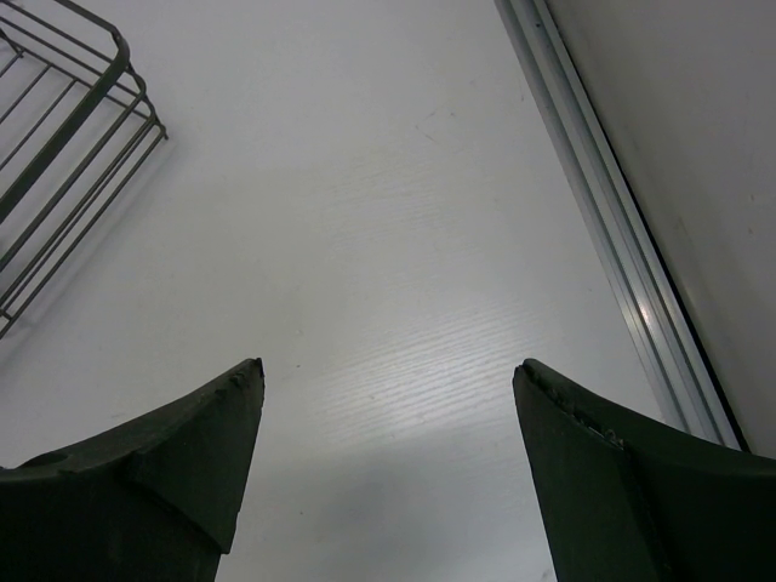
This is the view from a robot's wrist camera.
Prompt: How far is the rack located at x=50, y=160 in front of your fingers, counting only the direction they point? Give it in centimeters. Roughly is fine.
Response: 19 centimeters

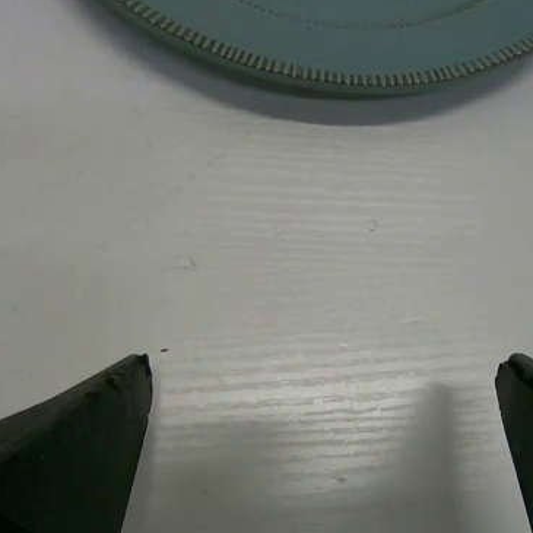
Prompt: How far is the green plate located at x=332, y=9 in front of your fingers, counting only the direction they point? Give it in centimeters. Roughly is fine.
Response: 12 centimeters

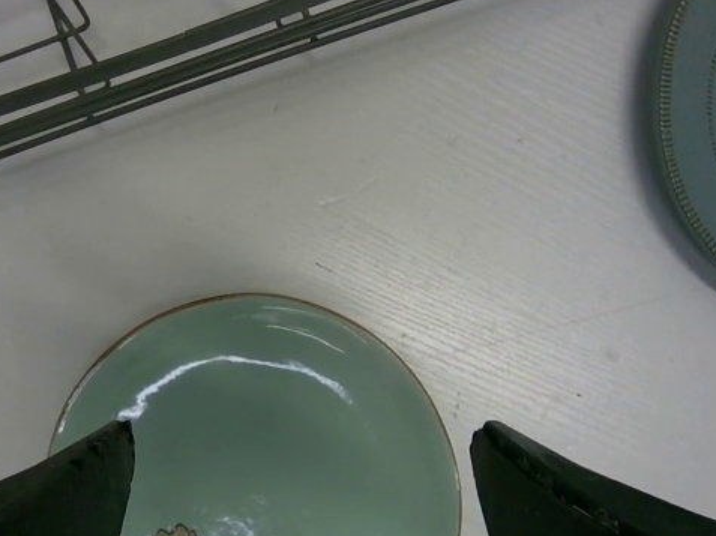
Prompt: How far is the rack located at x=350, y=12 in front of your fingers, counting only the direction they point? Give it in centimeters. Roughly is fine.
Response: 22 centimeters

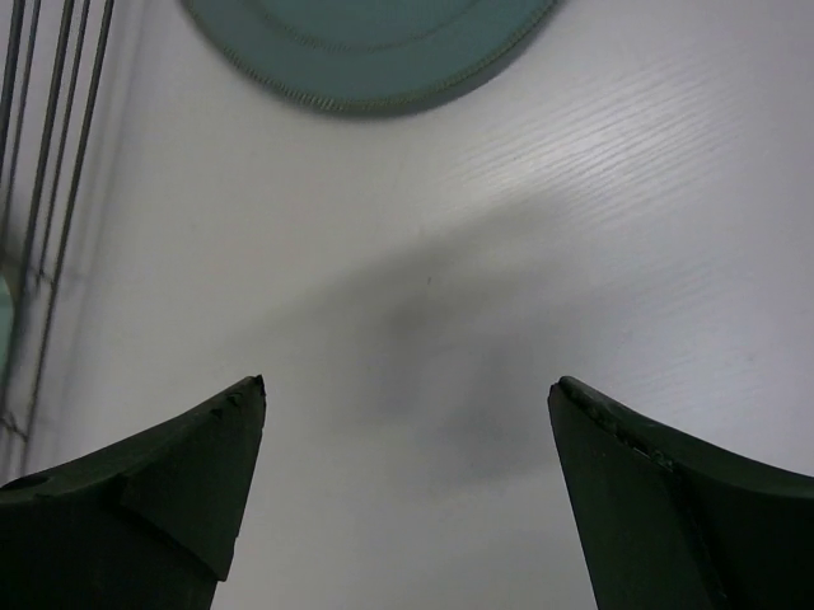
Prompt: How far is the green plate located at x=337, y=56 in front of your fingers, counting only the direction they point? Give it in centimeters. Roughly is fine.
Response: 17 centimeters

